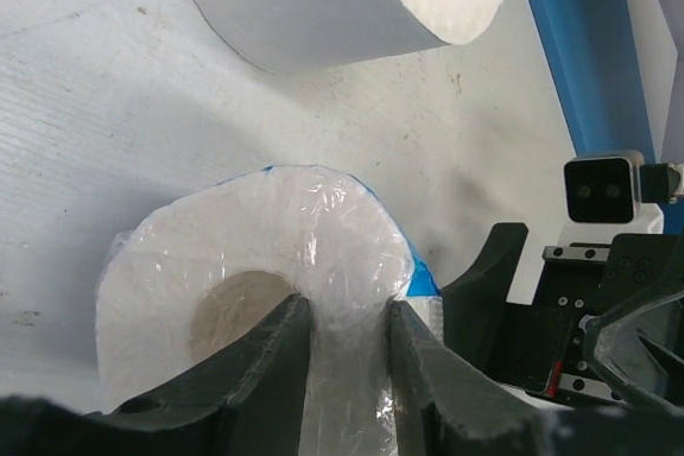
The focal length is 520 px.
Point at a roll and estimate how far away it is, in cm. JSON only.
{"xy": [306, 14], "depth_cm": 20.1}
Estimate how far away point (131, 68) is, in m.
0.21
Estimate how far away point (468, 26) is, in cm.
20.9
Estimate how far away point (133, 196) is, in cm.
21.7
